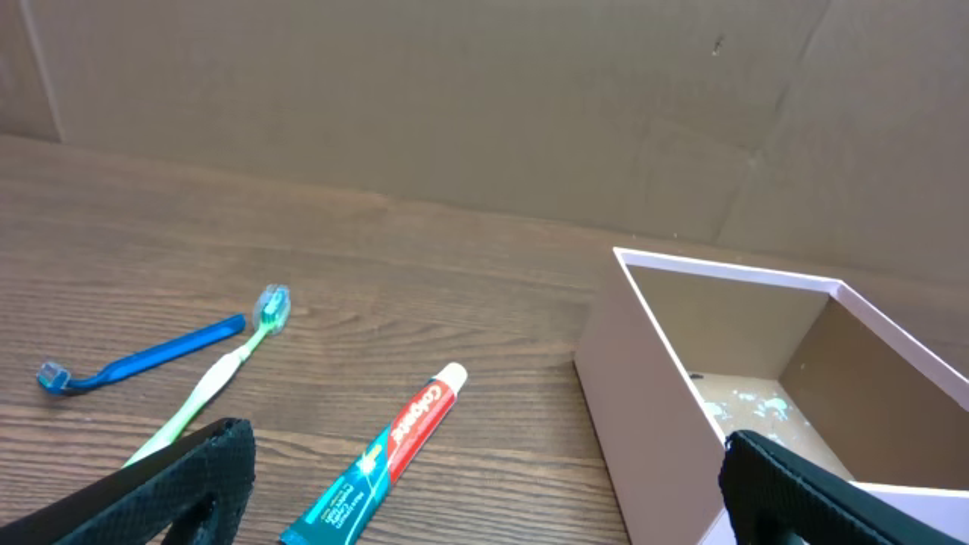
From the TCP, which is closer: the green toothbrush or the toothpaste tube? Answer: The toothpaste tube is the nearer one.
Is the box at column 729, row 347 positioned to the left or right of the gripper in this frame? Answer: For the box, it's right.
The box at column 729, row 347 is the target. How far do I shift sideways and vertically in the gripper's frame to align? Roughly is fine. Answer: Move 19 cm to the right and 15 cm down.
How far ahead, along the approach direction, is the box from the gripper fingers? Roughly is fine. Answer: The box: 26 cm.
